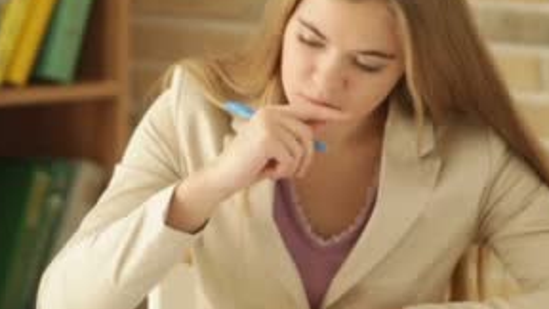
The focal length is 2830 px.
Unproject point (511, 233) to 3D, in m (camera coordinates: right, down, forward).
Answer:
(0.31, 0.10, 3.66)

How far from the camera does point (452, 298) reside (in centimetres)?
382

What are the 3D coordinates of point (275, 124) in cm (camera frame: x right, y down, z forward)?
(0, -3, 330)

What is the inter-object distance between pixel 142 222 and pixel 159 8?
2271 millimetres

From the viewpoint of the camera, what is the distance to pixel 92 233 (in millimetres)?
3460

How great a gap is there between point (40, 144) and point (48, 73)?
1.08ft

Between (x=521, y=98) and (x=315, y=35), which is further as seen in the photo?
(x=521, y=98)

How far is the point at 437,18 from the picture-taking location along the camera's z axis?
3.56 meters

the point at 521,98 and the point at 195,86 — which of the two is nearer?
the point at 195,86

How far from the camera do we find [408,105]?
12.3 feet

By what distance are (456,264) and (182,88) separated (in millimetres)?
442

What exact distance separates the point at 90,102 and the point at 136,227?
1968 mm

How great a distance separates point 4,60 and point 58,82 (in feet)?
0.51

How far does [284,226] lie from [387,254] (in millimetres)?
140

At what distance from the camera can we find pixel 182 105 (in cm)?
364

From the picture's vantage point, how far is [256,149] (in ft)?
10.8

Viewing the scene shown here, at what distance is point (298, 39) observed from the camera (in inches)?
136

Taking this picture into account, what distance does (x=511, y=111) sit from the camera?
370 centimetres

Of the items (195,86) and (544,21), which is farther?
(544,21)

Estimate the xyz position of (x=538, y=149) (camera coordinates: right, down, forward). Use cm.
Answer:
(34, -1, 370)

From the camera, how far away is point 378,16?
11.4ft
